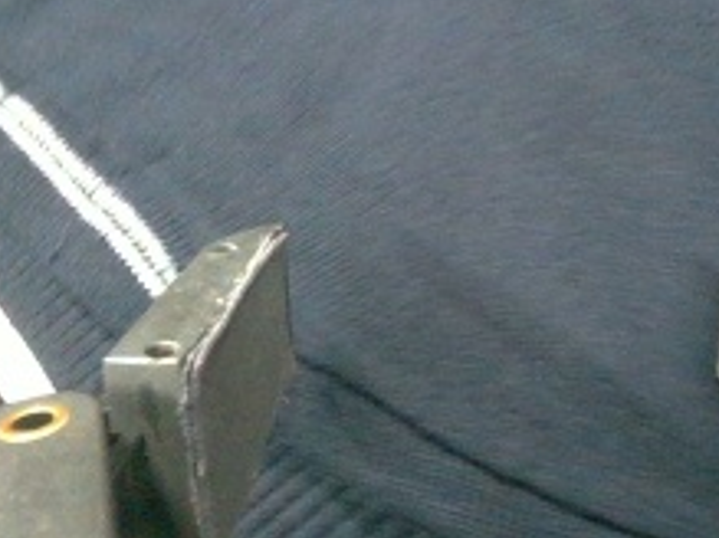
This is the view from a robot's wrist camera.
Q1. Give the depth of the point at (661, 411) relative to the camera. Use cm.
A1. 10.5 cm

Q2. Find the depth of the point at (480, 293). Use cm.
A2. 13.0 cm

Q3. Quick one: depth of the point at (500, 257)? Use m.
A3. 0.131 m

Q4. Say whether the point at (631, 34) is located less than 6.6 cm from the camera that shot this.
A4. nope

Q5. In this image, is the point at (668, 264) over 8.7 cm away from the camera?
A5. yep

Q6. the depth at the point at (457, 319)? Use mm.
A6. 132 mm

